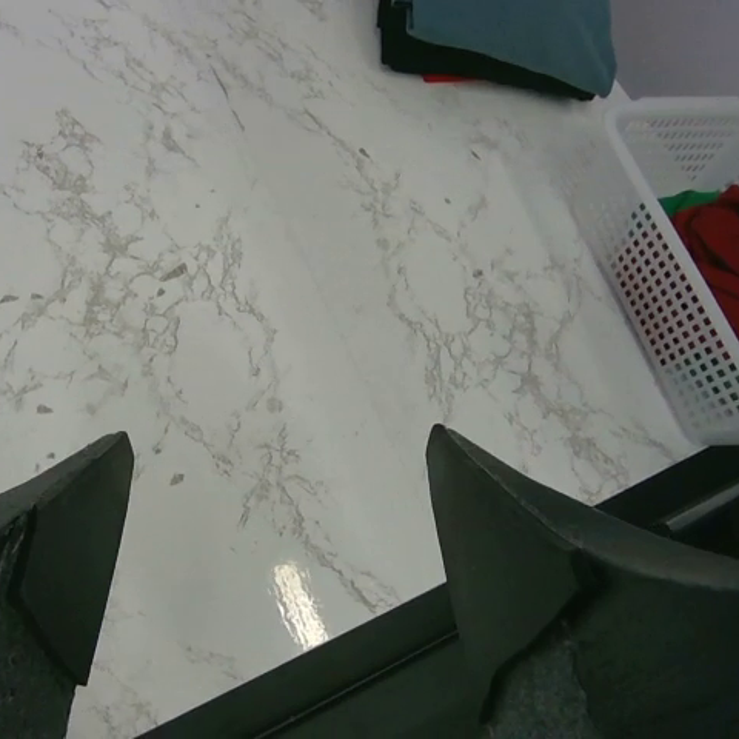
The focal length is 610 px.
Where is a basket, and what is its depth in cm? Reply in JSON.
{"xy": [673, 145], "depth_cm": 63.7}
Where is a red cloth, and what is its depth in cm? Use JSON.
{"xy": [725, 231], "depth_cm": 54.7}
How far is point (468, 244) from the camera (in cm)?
57.8
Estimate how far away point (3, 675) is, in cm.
8.2
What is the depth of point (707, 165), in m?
0.686
